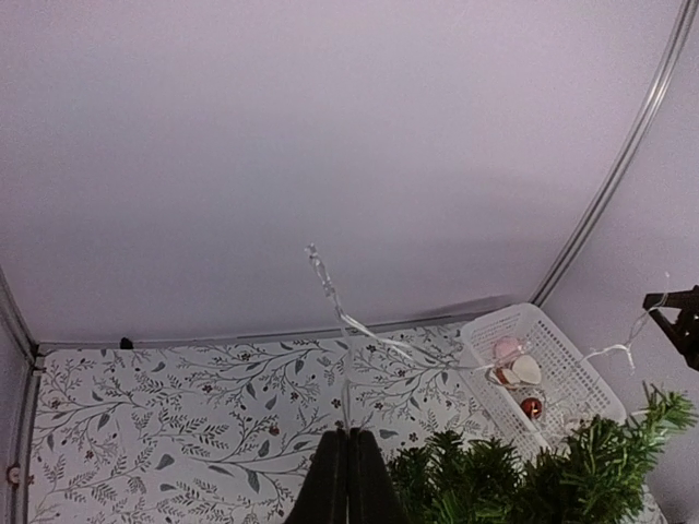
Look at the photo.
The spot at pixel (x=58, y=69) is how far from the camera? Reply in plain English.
The estimated depth of the spot at pixel (x=58, y=69) from the camera is 288 mm.

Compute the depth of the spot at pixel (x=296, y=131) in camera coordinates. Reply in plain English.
The distance from the camera to the spot at pixel (x=296, y=131) is 447 mm.

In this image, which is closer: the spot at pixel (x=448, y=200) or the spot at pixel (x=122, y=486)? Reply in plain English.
Of the spot at pixel (x=448, y=200) and the spot at pixel (x=122, y=486), the shallower in depth is the spot at pixel (x=122, y=486).

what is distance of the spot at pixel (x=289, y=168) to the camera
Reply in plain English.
The spot at pixel (x=289, y=168) sits 478 mm from the camera.

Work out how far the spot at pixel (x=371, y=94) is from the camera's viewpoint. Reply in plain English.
The range from the camera to the spot at pixel (x=371, y=94) is 444 mm.

